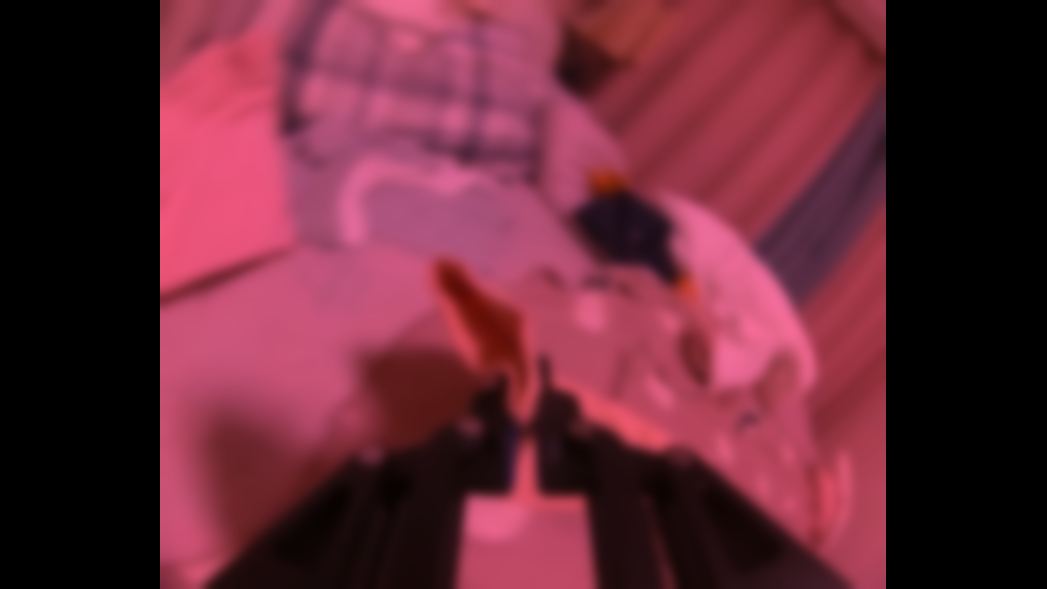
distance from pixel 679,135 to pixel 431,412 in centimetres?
roughly 137.2 centimeters
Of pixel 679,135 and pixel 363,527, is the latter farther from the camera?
no
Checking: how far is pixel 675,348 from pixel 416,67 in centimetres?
roughly 56.2 centimeters
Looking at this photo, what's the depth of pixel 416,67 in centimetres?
roughly 28.3 centimeters
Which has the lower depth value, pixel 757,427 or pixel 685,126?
pixel 757,427
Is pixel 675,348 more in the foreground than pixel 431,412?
no
